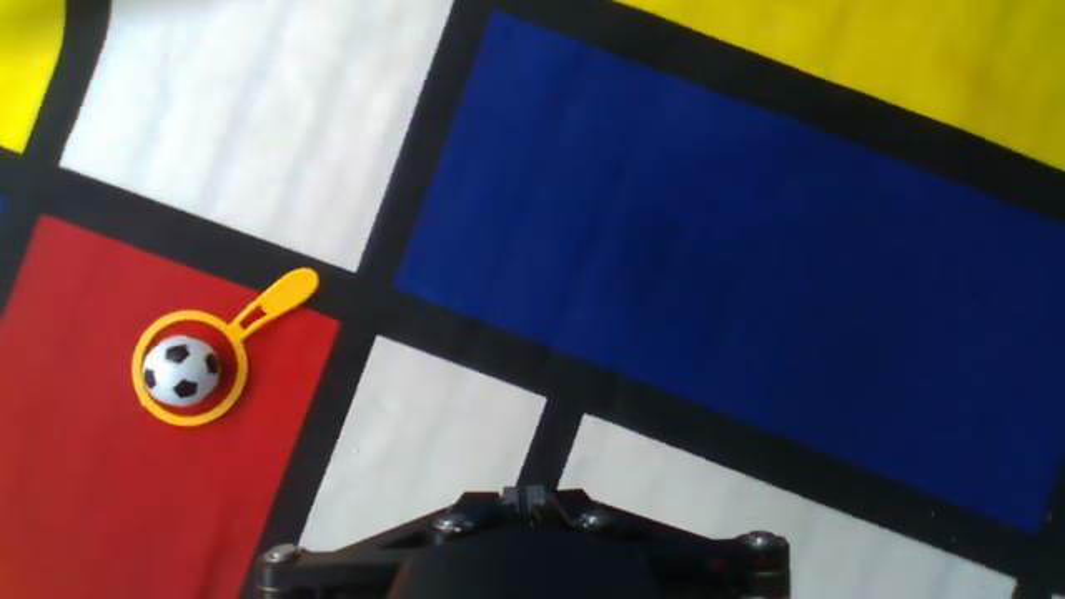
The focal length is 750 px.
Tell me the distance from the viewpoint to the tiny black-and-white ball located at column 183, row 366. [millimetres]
Estimated at 370 millimetres.
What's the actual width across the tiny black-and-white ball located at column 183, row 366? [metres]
Best guess: 0.035 metres.
